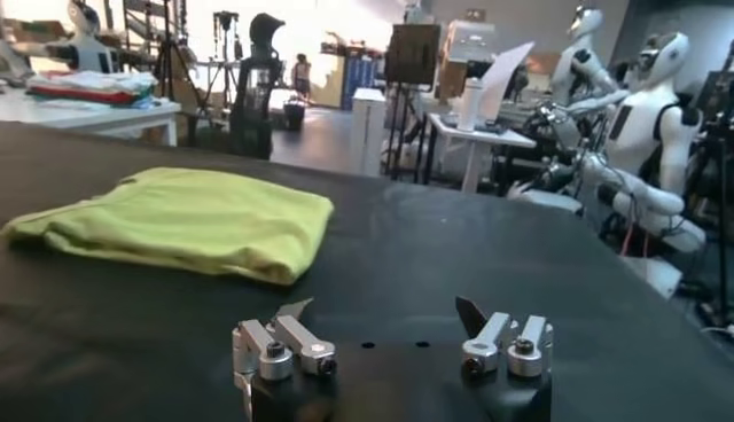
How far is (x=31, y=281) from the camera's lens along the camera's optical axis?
0.33 meters

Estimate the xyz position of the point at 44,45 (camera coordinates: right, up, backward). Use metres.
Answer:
(-2.086, 1.102, -2.408)

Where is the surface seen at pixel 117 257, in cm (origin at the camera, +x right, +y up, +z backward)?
(-24.6, -4.0, -36.7)

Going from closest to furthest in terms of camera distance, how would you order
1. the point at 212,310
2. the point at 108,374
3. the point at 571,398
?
the point at 108,374, the point at 571,398, the point at 212,310

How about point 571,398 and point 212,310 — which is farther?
point 212,310

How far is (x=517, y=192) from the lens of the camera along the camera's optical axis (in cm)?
268.2

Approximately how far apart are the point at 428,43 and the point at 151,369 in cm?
219.8

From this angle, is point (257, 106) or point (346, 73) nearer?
point (257, 106)

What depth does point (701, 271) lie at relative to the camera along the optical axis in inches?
94.57

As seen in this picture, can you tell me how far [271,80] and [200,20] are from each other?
14.856 ft

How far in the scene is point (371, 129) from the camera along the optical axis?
1331 millimetres

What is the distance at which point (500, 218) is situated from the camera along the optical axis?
61.9 cm

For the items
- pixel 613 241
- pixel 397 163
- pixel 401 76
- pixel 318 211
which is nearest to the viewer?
pixel 318 211

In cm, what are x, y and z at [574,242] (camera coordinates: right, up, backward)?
(30.6, -3.8, -56.0)

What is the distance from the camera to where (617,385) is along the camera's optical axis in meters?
0.29

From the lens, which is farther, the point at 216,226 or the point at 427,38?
the point at 427,38

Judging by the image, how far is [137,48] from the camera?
3.94 meters

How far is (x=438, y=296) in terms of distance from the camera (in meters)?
0.39

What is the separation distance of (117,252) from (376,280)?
0.852 ft

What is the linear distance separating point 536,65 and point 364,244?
769.8 centimetres

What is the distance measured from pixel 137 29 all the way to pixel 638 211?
16.884ft

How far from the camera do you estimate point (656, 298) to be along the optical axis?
0.43m

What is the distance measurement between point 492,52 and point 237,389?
7.34 meters
